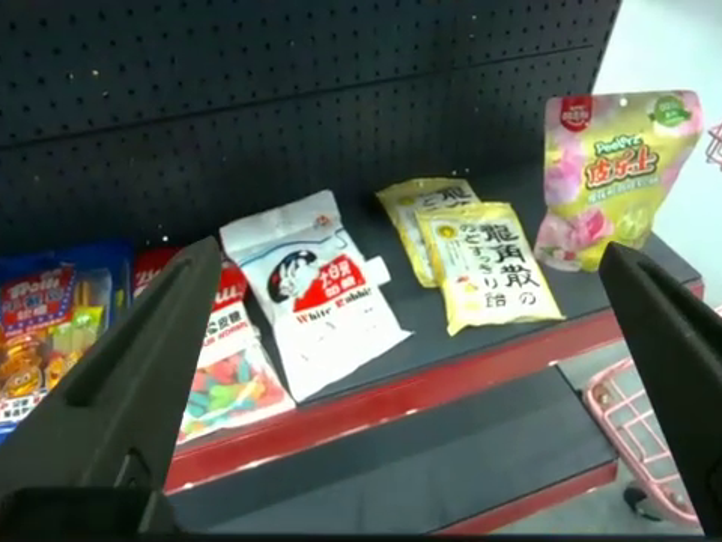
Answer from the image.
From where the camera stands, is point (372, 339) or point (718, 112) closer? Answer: point (372, 339)
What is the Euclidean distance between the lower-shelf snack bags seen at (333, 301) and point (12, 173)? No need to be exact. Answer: 36 cm
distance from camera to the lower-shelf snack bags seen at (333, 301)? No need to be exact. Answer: 51 cm
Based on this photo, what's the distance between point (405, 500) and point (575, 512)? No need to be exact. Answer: 33 cm
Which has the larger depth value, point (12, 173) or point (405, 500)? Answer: point (405, 500)
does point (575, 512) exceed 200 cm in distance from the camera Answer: nope
